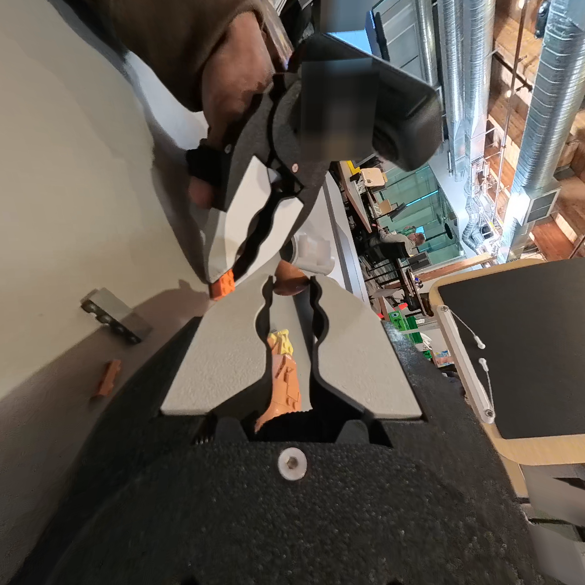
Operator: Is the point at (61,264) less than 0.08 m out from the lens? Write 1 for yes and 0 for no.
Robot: 0
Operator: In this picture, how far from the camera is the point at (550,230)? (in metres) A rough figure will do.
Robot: 4.21 m.
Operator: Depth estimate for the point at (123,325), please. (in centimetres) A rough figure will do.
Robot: 12 cm.
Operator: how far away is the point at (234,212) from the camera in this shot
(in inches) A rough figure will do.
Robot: 6 in.
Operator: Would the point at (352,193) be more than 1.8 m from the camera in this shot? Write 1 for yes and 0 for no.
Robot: 1
